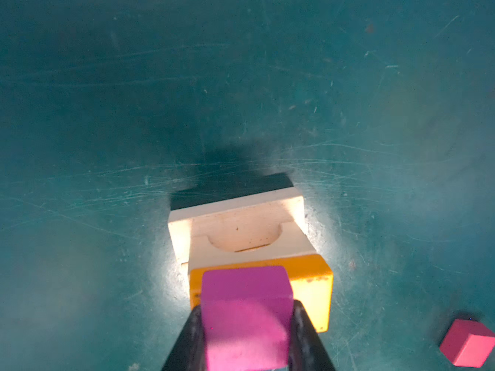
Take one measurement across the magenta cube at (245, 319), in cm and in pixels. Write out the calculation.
True size ≈ 3.0 cm
Edges: (202, 321), (292, 317)
Apparent size = √((292 - 202)² + (321 - 317)²) = 90 px
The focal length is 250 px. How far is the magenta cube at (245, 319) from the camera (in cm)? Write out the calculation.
Depth = focal length × true size / apparent size = 250 × 3.0 / 90 = 8.3 cm
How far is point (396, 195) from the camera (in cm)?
16.5
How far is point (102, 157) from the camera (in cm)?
13.0
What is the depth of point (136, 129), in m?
0.129
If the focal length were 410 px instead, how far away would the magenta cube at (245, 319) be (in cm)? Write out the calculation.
Depth = focal length × true size / apparent size = 410 × 3.0 / 90 = 13.7 cm
